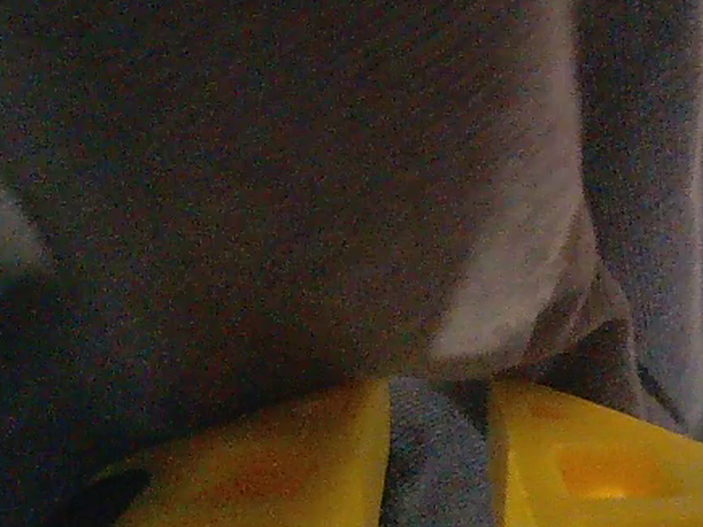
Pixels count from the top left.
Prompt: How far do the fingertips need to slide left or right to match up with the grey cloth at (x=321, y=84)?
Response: Left by 1.3 cm

